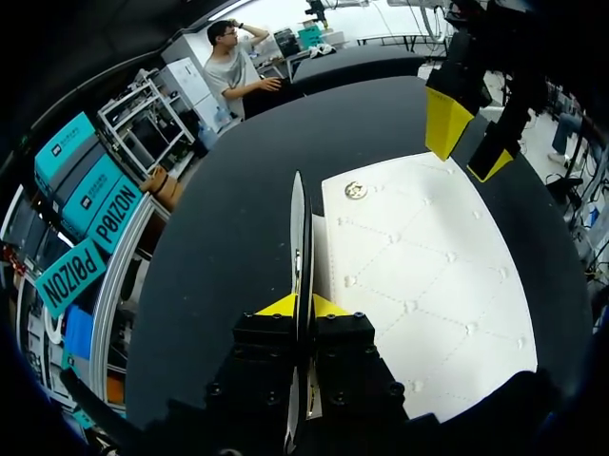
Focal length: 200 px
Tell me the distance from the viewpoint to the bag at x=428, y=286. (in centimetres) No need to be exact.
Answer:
The bag at x=428, y=286 sits about 13 centimetres away.
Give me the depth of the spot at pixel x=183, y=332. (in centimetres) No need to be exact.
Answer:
20 centimetres.
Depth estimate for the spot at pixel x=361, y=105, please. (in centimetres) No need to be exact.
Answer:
Roughly 37 centimetres from the viewpoint.
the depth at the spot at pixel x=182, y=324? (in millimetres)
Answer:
Close to 203 millimetres.
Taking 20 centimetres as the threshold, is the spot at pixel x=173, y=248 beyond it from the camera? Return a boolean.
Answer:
true
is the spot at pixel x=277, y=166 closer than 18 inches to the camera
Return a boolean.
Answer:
true
